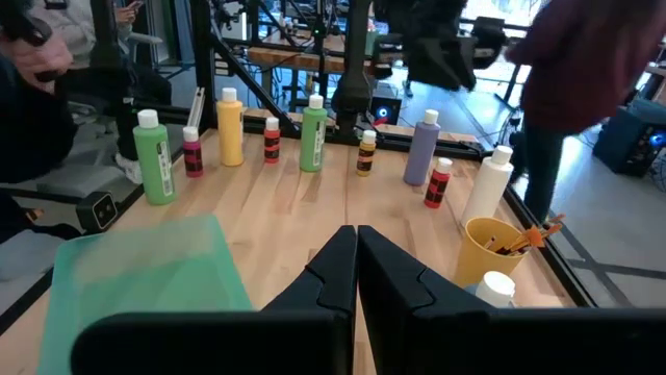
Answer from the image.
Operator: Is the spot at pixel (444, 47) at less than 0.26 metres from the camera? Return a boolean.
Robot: False
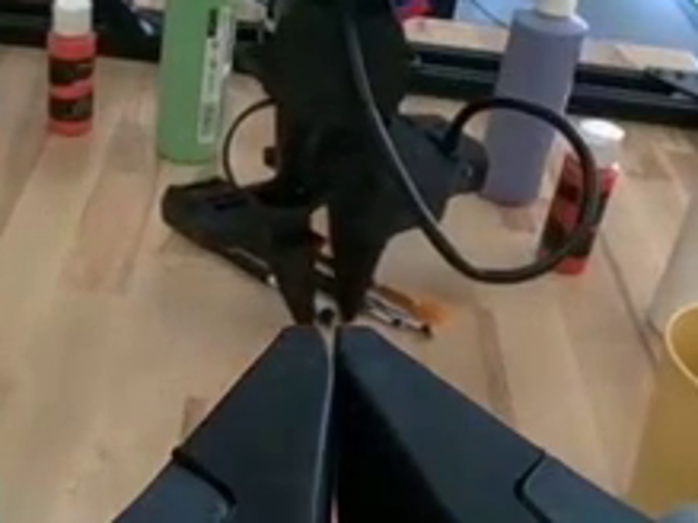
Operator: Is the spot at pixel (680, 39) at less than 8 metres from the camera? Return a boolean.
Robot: True
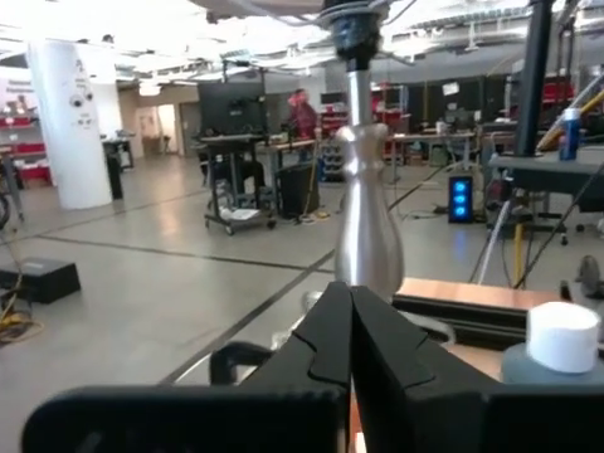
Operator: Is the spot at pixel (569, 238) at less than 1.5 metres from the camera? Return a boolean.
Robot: False
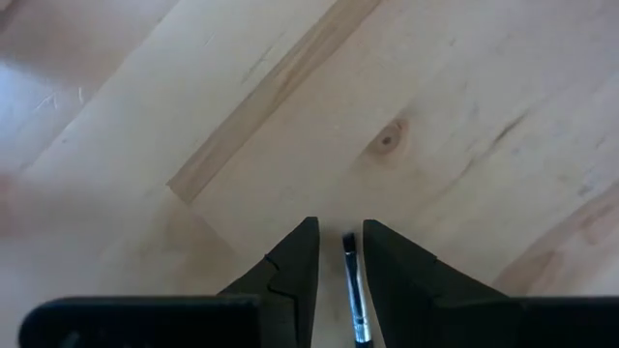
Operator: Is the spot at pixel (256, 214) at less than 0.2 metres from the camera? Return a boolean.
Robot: True
